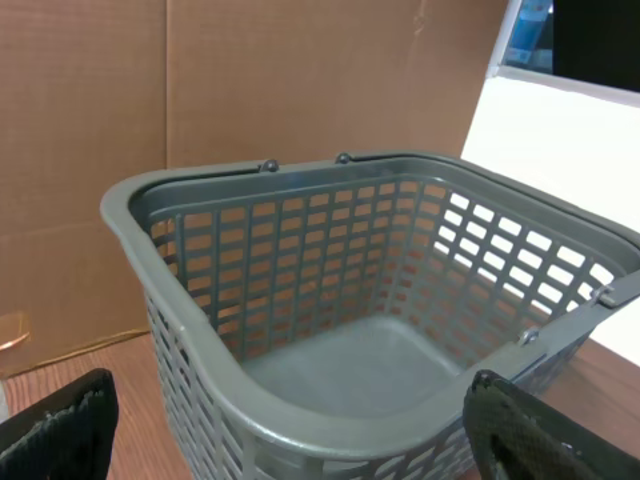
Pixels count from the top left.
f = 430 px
(1) What's the length of the vector from the spot at pixel (22, 366) to the spot at pixel (623, 234) (centimetres)?
Solution: The vector from the spot at pixel (22, 366) to the spot at pixel (623, 234) has a length of 65 cm.
(2) What's the range from the camera to the spot at pixel (623, 234) (centimetres)?
Solution: Relative to the camera, the spot at pixel (623, 234) sits at a depth of 42 cm.
(3) depth from camera for the spot at pixel (280, 258)
Report lengths in centimetres.
Solution: The spot at pixel (280, 258) is at a depth of 48 cm.
(4) How far away does the spot at pixel (22, 366) sit from the point where this was shot (centimetres)?
Solution: Seen from the camera, the spot at pixel (22, 366) lies at a depth of 48 cm.
(5) What distance separates the spot at pixel (228, 147) from the camera (centimetres)?
Solution: The distance between the lens and the spot at pixel (228, 147) is 52 cm.
(6) What distance separates the spot at pixel (266, 198) from the camera (centimetres)?
Solution: The image puts the spot at pixel (266, 198) at a depth of 43 cm.
(7) Is the separation between the spot at pixel (170, 339) and the camera under 60 cm?
Solution: Yes.
(8) Let me know the depth of the spot at pixel (519, 459). Report lengths in centimetres.
Solution: In camera coordinates, the spot at pixel (519, 459) has a depth of 8 cm.
